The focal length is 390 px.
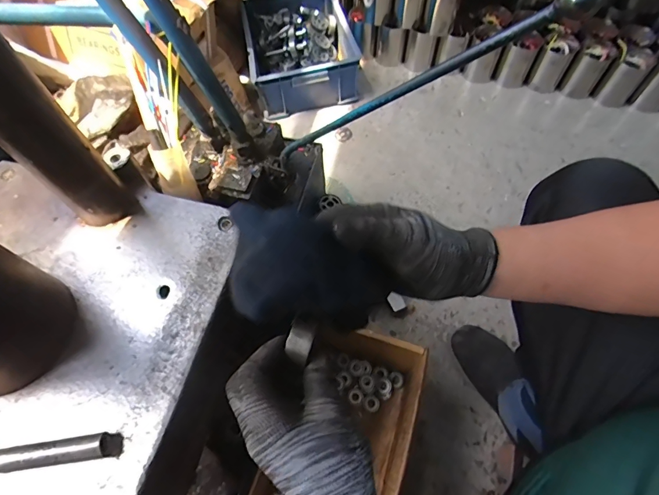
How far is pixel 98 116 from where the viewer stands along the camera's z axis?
602 mm

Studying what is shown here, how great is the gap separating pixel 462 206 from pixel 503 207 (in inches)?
3.87

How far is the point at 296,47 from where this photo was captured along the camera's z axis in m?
1.097

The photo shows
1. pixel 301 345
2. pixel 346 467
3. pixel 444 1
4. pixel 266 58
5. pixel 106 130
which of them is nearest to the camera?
pixel 346 467

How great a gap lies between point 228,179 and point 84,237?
21.3 centimetres

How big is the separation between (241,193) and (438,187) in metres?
0.596

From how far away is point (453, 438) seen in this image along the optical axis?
74.7cm

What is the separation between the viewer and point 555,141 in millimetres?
1044

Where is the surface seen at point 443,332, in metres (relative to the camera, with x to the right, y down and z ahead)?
(0.231, 0.171, 0.814)

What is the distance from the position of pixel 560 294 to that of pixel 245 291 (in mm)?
274

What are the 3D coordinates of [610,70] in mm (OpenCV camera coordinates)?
(735, -463, 1038)

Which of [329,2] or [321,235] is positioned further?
[329,2]

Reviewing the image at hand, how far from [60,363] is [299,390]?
0.854ft

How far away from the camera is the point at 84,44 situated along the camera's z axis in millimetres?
801

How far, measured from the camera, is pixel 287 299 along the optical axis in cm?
31.2

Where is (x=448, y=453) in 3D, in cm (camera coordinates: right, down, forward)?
(21.6, 37.5, 73.8)

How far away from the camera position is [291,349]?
0.332 m

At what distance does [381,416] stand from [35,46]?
41.28 inches

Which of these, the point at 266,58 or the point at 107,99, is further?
the point at 266,58

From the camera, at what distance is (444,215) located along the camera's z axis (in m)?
0.995

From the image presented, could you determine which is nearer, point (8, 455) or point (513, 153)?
point (8, 455)

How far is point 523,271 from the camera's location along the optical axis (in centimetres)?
34.5

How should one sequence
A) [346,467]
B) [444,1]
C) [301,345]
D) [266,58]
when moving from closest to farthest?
[346,467] < [301,345] < [444,1] < [266,58]
